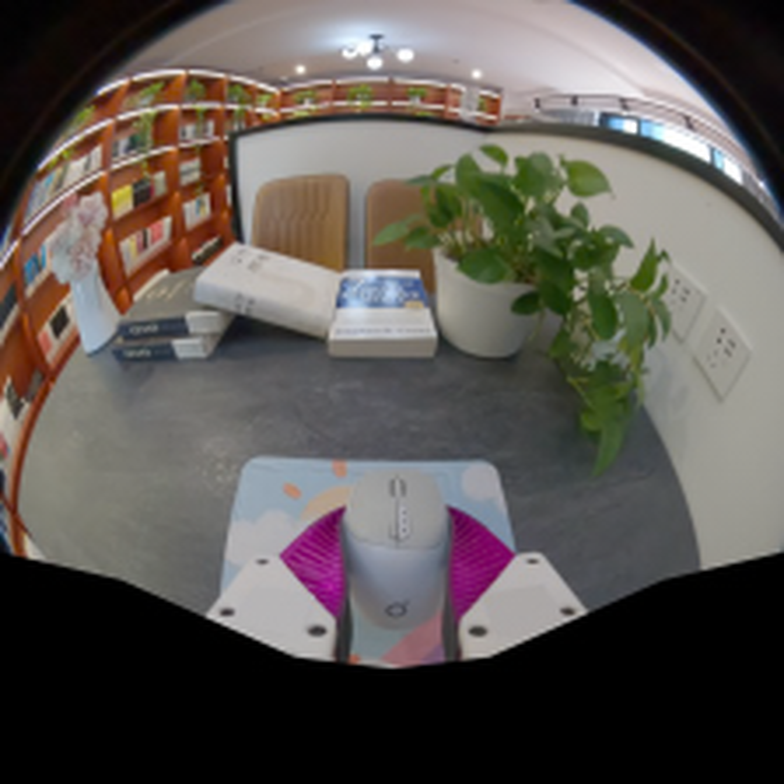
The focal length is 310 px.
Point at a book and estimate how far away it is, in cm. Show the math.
Position in the image: (376, 313)
Edge pixels: (337, 313), (428, 313)
Apparent span = 428 - 337 = 91 px
Physical span ≈ 12.9 cm
Depth = focal length * physical span / apparent span = 310 * 12.9 / 91 = 43.9 cm
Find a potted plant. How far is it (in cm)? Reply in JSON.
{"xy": [505, 250], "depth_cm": 25.9}
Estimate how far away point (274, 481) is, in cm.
26.9
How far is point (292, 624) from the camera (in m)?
0.06
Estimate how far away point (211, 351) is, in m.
0.40
